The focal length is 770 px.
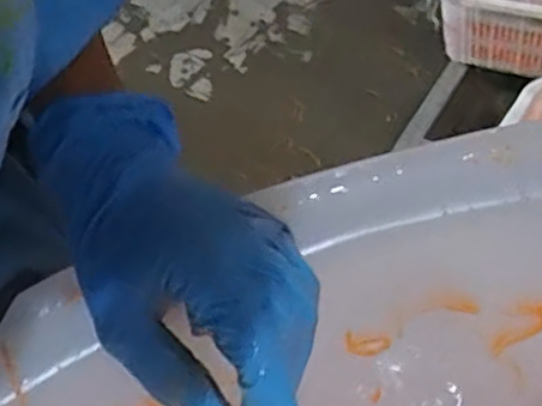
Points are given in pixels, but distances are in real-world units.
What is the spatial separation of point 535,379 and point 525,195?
0.553 ft

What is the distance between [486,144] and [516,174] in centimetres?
2.1

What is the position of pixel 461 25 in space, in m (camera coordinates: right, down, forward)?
(0.373, -0.348, 1.484)

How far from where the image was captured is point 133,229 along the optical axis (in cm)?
29.3

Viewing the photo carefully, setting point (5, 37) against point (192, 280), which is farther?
point (192, 280)

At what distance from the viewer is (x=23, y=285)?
0.347 metres

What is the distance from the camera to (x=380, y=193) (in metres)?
0.366

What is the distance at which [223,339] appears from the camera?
278mm

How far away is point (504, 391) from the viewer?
486mm

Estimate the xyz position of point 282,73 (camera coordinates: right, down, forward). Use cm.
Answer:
(2.9, -31.5, 186.7)

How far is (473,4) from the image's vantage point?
1.420 metres

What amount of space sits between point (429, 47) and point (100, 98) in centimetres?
153.3

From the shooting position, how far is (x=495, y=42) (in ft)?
4.865

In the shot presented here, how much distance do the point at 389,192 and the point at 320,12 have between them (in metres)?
1.606

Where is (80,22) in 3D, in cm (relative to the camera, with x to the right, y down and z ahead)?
(-7.7, -7.3, 31.5)

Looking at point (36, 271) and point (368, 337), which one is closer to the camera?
point (36, 271)

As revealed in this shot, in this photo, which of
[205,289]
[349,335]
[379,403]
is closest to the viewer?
[205,289]

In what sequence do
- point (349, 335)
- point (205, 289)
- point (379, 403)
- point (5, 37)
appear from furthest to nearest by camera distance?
1. point (379, 403)
2. point (349, 335)
3. point (205, 289)
4. point (5, 37)

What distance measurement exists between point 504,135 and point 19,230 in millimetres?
228

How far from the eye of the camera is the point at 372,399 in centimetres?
47.2

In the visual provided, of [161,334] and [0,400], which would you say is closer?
[161,334]

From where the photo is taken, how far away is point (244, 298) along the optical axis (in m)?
0.280

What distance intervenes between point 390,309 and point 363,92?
1432 mm
